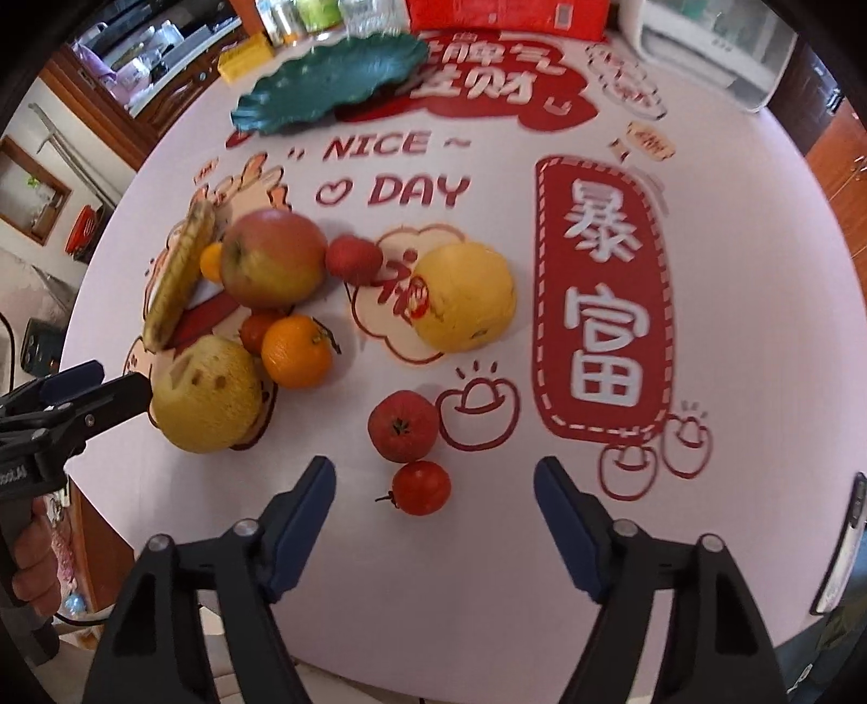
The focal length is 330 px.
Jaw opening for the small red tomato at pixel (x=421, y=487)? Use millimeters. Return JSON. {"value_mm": 29}
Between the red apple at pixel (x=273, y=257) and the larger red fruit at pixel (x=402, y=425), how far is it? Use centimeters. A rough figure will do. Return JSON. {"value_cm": 11}
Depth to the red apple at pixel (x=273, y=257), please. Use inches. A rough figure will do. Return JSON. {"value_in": 6}
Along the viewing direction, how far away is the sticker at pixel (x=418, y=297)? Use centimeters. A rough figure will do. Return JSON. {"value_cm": 14}
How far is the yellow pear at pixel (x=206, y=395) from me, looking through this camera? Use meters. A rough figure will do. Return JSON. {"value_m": 0.14}
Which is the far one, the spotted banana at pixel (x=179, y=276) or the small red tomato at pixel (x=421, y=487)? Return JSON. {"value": "spotted banana"}
